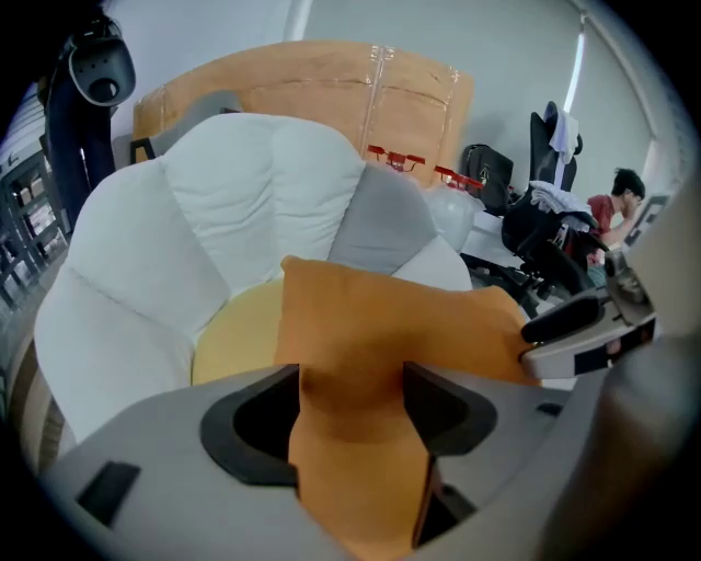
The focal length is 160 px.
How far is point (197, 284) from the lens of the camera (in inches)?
9.51

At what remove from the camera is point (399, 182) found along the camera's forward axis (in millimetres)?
367

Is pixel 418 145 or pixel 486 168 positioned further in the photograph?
pixel 486 168

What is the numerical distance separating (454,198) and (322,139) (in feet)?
1.544

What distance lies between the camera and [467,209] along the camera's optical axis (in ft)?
1.633

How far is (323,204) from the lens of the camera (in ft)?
1.109

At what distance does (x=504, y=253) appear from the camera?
863 millimetres

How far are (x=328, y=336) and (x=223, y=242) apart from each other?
303 millimetres

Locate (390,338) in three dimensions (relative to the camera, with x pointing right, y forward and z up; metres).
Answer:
(0.025, 0.102, -0.037)

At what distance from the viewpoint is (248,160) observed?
0.246m

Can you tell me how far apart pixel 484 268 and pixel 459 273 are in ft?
2.782

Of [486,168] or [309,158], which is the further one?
[486,168]

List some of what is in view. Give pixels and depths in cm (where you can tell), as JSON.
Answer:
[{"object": "grey cushion", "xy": [378, 225], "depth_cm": 37.2}, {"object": "white petal-shaped seat", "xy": [165, 242]}, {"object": "brown wrapped panel", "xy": [330, 89]}]

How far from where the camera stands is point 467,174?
28.87 inches

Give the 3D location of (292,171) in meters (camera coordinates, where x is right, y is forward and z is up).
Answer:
(-0.121, 0.297, 0.228)

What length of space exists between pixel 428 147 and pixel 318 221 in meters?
0.643

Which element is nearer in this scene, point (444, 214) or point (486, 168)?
point (444, 214)

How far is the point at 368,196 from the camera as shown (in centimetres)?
36.5
